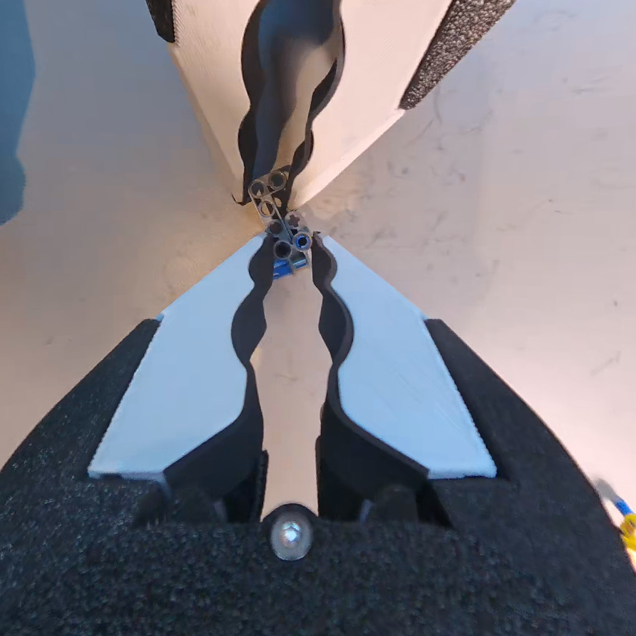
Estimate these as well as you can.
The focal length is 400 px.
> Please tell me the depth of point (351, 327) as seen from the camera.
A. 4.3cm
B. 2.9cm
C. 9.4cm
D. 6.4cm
C. 9.4cm
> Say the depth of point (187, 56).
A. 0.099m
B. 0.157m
A. 0.099m
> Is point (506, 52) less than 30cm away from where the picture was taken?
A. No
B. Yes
B. Yes
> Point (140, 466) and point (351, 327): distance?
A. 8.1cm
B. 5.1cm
B. 5.1cm
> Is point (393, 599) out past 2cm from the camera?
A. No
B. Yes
B. Yes
